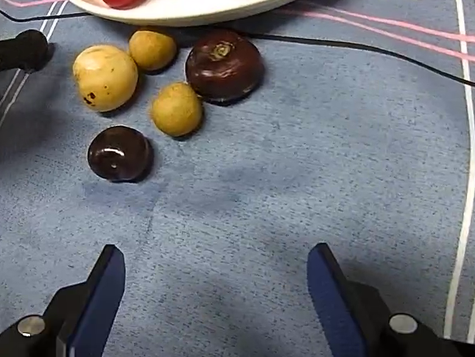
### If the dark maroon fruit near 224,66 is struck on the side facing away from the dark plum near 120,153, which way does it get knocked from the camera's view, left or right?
Left

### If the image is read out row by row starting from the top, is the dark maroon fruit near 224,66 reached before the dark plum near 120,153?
Yes

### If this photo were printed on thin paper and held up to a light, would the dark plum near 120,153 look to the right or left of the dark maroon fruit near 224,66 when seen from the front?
Left

